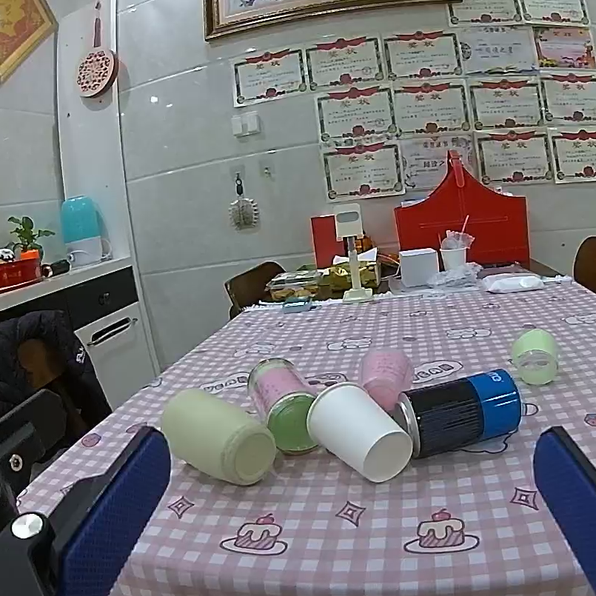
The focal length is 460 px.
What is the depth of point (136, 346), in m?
1.710
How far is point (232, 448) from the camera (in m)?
0.376
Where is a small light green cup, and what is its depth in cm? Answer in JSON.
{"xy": [534, 356], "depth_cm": 52.4}
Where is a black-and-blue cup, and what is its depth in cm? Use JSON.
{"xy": [460, 412], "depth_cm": 40.2}
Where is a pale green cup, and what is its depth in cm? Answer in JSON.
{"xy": [218, 436], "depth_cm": 38.7}
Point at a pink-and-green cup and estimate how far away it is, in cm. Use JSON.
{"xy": [283, 404], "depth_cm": 44.1}
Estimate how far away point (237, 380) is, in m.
0.675
